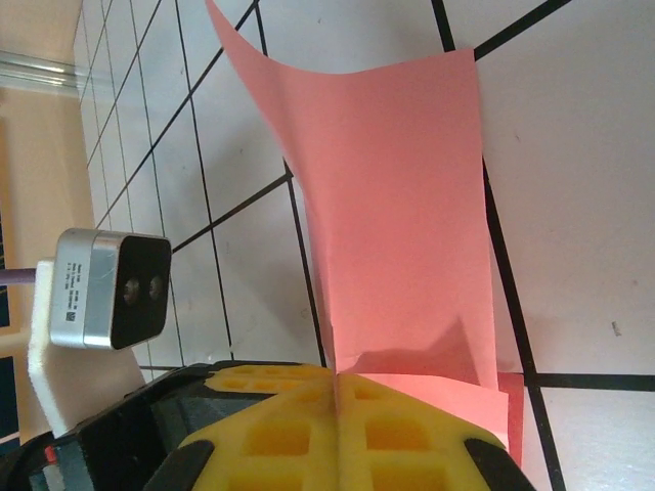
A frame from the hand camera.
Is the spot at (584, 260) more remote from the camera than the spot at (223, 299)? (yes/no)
No
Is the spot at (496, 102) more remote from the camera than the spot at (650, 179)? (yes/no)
Yes
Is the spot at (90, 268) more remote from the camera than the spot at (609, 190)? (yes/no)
Yes
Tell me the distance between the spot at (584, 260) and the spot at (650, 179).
2.4 cm
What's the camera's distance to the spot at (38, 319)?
13.9 cm
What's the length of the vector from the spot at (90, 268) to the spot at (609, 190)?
16.0 cm
